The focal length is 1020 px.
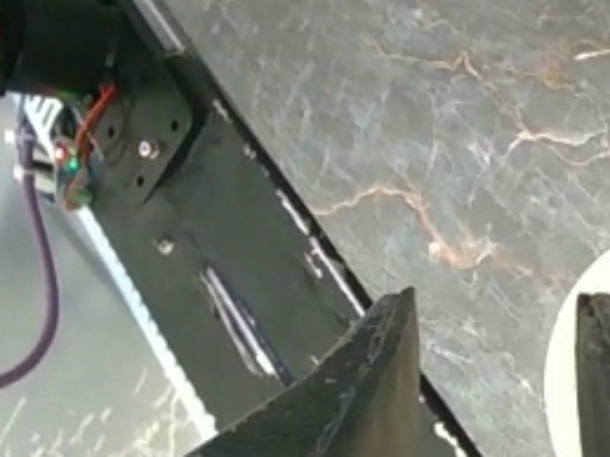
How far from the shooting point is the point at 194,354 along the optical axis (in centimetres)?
55.3

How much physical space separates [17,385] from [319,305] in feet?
0.865

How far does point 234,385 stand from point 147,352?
7.2 cm

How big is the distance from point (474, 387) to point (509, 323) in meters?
0.033

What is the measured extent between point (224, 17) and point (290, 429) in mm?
475

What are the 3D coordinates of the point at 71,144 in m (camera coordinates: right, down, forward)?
(-0.131, -0.049, 0.628)

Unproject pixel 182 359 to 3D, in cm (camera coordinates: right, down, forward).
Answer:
(-6.1, 6.8, 56.0)

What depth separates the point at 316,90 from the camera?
1.638ft

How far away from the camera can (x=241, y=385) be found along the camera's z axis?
527mm

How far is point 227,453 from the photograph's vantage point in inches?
3.60

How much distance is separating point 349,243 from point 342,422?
38.6 cm

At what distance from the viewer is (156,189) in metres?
0.580

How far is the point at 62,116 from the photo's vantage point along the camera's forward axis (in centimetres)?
65.5

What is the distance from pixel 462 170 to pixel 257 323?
0.475 ft

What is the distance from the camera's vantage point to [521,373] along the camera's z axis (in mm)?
409

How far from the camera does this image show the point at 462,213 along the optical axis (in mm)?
433

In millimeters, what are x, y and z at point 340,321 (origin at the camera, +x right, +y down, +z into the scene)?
(18, 43, 484)

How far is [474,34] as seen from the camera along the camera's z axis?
1.412 feet
